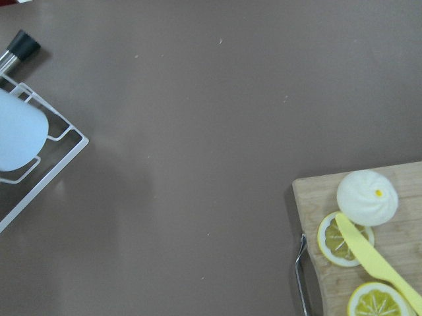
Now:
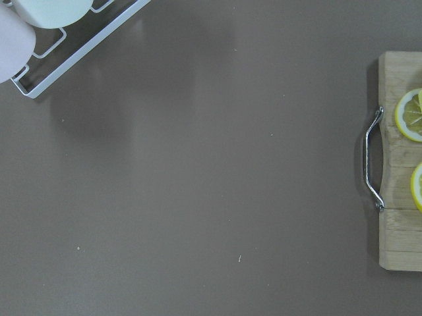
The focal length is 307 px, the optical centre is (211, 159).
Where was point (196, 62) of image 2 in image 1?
[119, 215]
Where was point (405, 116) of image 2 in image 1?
[328, 243]
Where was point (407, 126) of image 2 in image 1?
[332, 253]
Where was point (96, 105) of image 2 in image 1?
[21, 277]
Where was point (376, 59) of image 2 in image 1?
[290, 185]
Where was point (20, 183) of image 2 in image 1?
out of view
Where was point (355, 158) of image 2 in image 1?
[291, 291]
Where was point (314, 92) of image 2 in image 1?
[237, 227]
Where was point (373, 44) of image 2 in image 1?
[285, 170]
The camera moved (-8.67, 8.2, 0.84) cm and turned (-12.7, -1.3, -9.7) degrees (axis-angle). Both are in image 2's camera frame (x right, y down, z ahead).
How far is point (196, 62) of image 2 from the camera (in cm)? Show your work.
Match in image 1: (119, 215)
Lens distortion: small
With the camera's turn undone = (119, 215) rotated by (12.7, 1.3, 9.7) degrees = (125, 131)
Parallax in x = 125 - 196 = -71 px
Pixels from centre = 125 - 211 = -86 px
Depth = (focal length * move right - pixels from centre * move ahead) / parallax = (307 * (-8.67) - (-86) * 0.84) / (-71) = (-2661.69 - (-72.24)) / (-71) = -2589.45 / (-71) = 36.5 cm
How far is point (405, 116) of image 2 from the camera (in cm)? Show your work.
Match in image 1: (328, 243)
Lens distortion: small
With the camera's turn undone = (328, 243) rotated by (12.7, 1.3, 9.7) degrees = (321, 192)
Parallax in x = 321 - 405 = -84 px
Pixels from centre = 321 - 211 = 110 px
Depth = (focal length * move right - pixels from centre * move ahead) / parallax = (307 * (-8.67) - 110 * 0.84) / (-84) = (-2661.69 - 92.4) / (-84) = -2754.09 / (-84) = 32.8 cm
